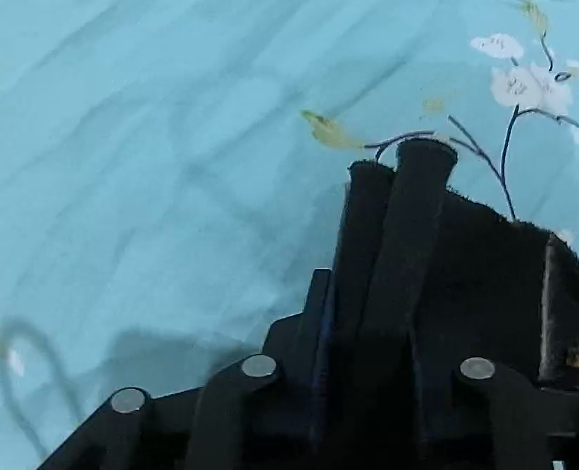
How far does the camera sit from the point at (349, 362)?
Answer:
That's 3.7 inches.
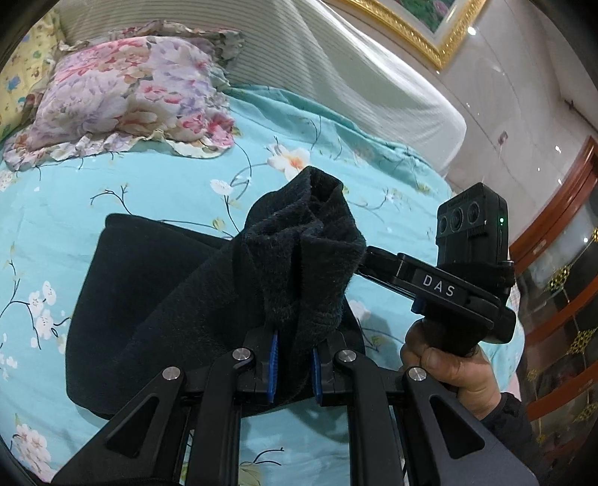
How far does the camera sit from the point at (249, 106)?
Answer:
That's 15.9 inches.
